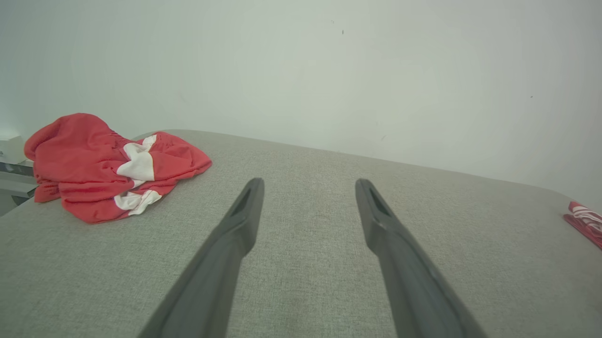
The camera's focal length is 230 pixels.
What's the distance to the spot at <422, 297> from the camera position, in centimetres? 5.8 cm.
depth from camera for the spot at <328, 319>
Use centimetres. 19.0 cm.
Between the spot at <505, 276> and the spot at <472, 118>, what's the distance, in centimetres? 54.1 cm.
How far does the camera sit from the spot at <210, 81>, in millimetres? 602 mm.
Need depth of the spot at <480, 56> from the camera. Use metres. 0.562 m.
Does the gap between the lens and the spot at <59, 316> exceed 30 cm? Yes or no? No.
